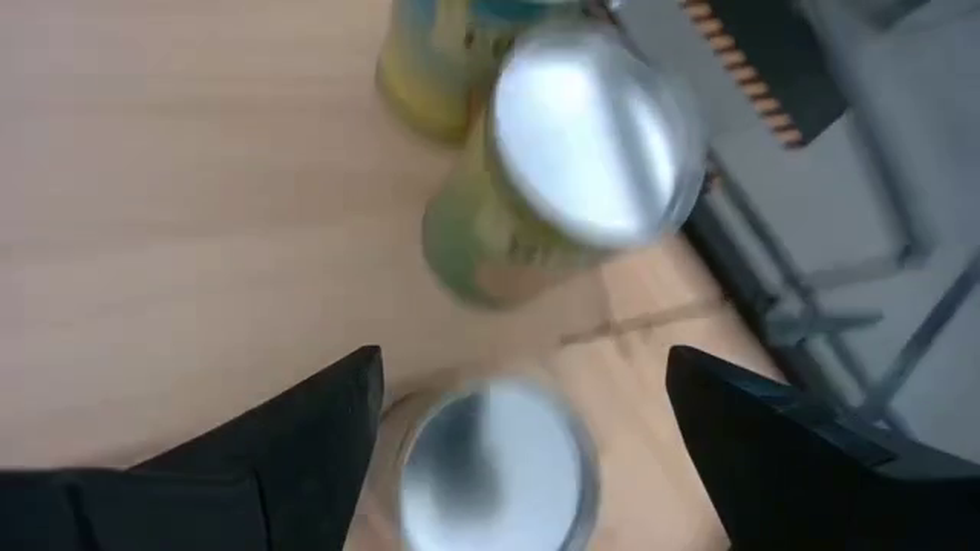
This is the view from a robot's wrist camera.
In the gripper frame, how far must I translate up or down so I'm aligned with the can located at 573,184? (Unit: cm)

Shift 3.2 centimetres up to line up.

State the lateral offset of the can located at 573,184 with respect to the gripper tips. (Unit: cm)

Around 1.4 centimetres right.

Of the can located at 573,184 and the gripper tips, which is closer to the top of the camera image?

The can located at 573,184 is closer to the top edge than the gripper tips.

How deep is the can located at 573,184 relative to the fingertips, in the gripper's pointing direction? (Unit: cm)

Close to 4.5 centimetres.

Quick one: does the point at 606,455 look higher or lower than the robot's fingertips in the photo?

In the photo, the point at 606,455 appears lower than the robot's fingertips.

